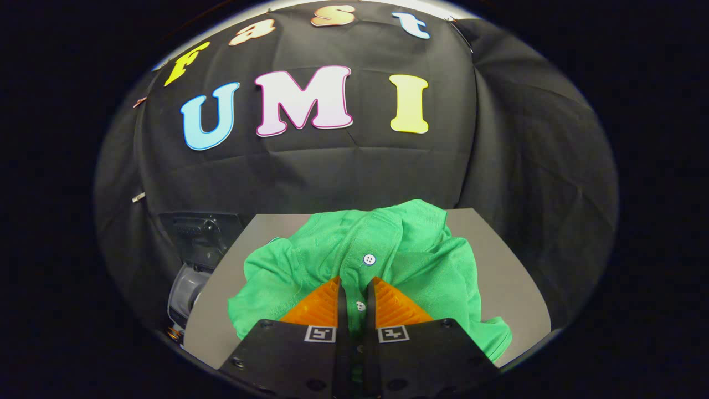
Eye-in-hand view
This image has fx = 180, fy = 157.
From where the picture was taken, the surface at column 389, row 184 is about 73.6cm away.
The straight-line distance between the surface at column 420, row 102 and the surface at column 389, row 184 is 42.2cm.
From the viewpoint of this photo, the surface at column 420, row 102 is 57.9cm away.
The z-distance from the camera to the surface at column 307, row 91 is 51.2cm.
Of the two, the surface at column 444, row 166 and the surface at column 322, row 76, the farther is the surface at column 444, row 166.
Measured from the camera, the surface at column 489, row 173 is 62.3cm away.
